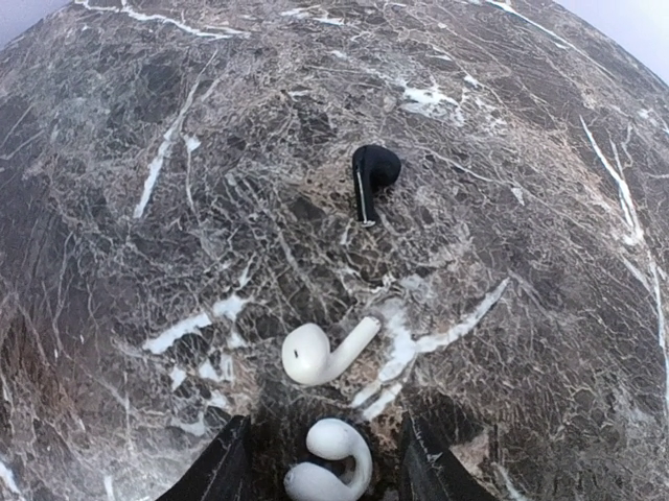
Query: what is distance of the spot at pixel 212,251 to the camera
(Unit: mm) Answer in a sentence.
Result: The spot at pixel 212,251 lies at roughly 124 mm from the camera.
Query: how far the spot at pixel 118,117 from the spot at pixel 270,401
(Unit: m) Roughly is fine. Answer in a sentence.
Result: The segment joining the spot at pixel 118,117 and the spot at pixel 270,401 has a length of 0.16 m.
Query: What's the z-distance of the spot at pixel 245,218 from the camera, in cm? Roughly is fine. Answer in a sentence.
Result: The distance between the lens and the spot at pixel 245,218 is 13 cm.
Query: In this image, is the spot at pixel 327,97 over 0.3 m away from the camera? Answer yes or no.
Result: no
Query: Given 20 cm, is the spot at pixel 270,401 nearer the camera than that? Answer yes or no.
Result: yes
